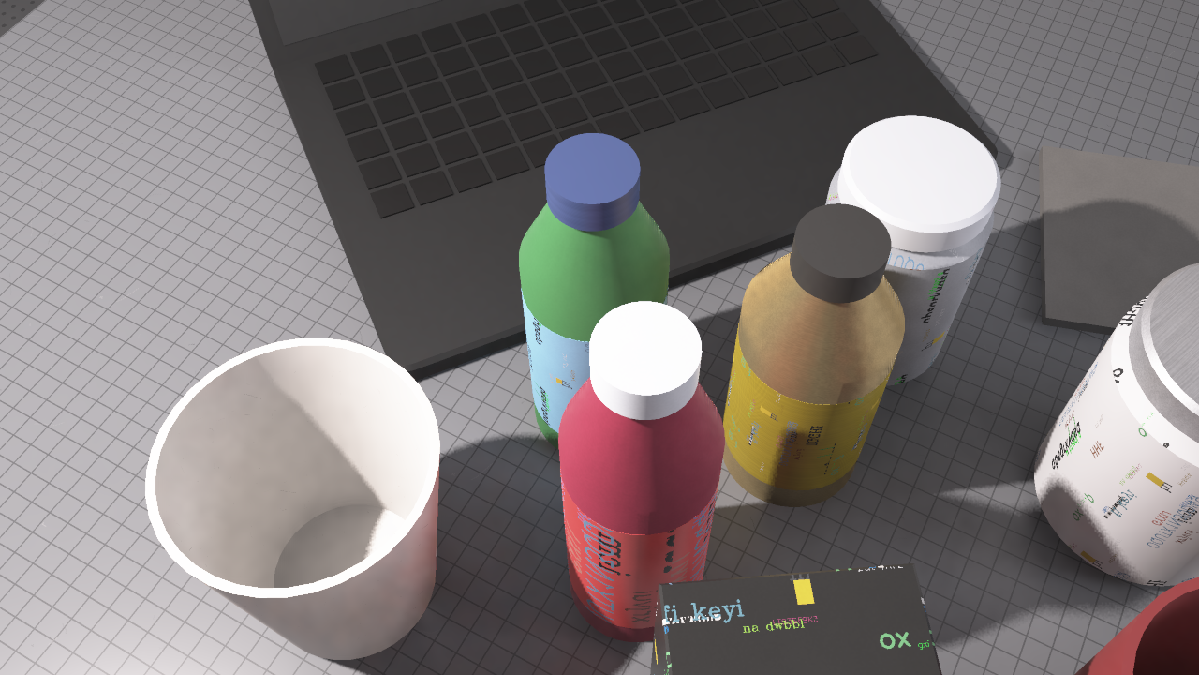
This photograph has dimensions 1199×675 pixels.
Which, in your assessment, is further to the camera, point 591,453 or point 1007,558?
point 1007,558

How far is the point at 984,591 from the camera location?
434 mm

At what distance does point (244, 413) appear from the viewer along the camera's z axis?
1.290 feet

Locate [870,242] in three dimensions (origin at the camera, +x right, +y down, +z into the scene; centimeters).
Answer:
(8.5, -3.0, 35.8)

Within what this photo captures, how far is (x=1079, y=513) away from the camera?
0.42 m

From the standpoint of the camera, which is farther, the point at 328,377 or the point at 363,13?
the point at 363,13

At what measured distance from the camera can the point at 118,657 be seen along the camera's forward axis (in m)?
0.42

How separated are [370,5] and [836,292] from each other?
1.092ft

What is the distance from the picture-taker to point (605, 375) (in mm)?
300

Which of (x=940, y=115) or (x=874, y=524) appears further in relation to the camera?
(x=940, y=115)

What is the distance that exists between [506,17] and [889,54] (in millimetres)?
198

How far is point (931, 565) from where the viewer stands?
0.44 m

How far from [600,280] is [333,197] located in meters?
0.20

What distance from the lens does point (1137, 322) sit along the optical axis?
37.5cm

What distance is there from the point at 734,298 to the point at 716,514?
0.348 ft

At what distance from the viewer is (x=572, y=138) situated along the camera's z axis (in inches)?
14.41

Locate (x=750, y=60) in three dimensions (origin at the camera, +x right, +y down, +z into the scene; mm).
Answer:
(76, -140, 578)
